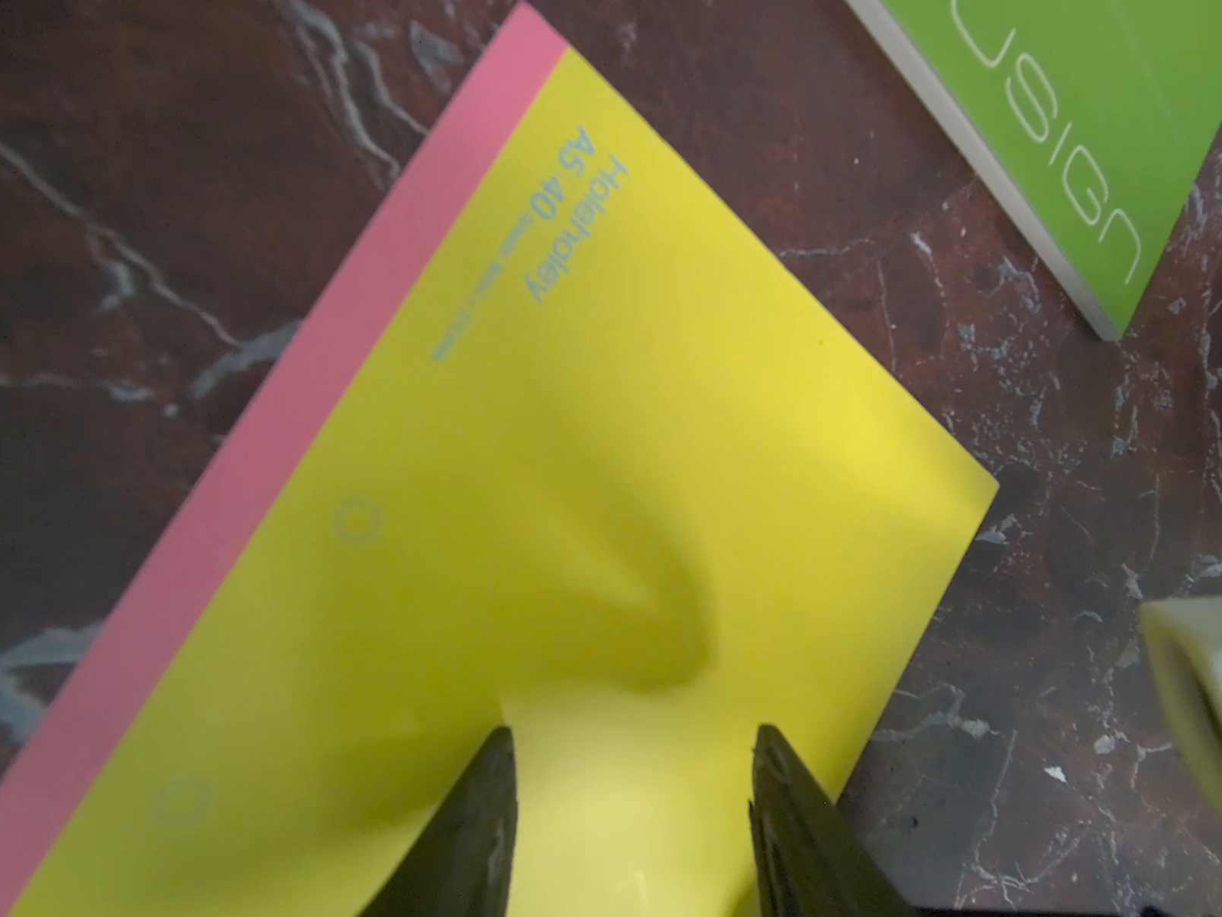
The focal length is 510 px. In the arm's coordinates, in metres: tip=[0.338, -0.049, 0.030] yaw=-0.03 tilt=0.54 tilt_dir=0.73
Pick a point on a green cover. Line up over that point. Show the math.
Green cover: at (1094, 87)
Where the gripper would land: (608, 710)
Offset right in the image ~ 0.138 m
Offset up in the image ~ 0.138 m
Image right, in the arm's axes = (cos(yaw), sin(yaw)) = (cos(-0.03), sin(-0.03)) = (1.000, -0.030)
Image up, in the arm's axes = (-sin(yaw), cos(yaw)) = (0.030, 1.000)
Move = offset right * image right + offset up * image up = 0.138 * (1.000, -0.030) + 0.138 * (0.030, 1.000) = (0.142, 0.134) m
Target = tip + move = (0.338, -0.049) + (0.142, 0.134) = (0.480, 0.085) m
Length of the move = sqrt(0.142**2 + 0.134**2) = 0.195 m
Lined up already (within 0.02 m)? 0.195 >= 0.02, so no
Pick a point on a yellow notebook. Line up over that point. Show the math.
Yellow notebook: at (590, 507)
Where the gripper would land: (608, 710)
Offset right in the image ~ -0.003 m
Offset up in the image ~ 0.040 m
Image right, in the arm's axes = (cos(yaw), sin(yaw)) = (cos(-0.03), sin(-0.03)) = (1.000, -0.030)
Image up, in the arm's axes = (-sin(yaw), cos(yaw)) = (0.030, 1.000)
Move = offset right * image right + offset up * image up = -0.003 * (1.000, -0.030) + 0.040 * (0.030, 1.000) = (-0.002, 0.040) m
Target = tip + move = (0.338, -0.049) + (-0.002, 0.040) = (0.336, -0.009) m
Length of the move = sqrt((-0.002)**2 + 0.040**2) = 0.040 m
Lined up already (within 0.02 m)? 0.040 >= 0.02, so no
